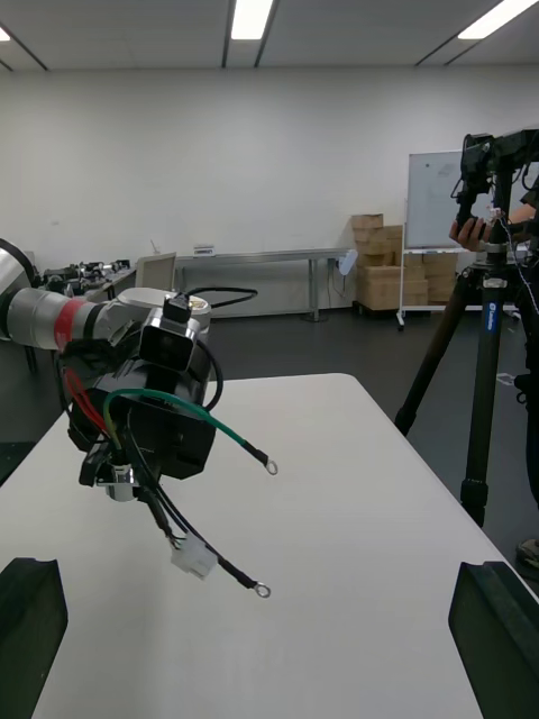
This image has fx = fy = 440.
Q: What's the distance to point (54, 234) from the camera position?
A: Looks like 484.0 centimetres.
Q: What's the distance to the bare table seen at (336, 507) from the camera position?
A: Looks like 64.8 centimetres.
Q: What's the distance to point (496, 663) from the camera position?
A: Looks like 7.9 centimetres.
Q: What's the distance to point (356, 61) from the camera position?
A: Looks like 459.8 centimetres.
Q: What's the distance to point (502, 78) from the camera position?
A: Looks like 477.7 centimetres.
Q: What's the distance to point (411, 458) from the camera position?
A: Looks like 77.1 centimetres.
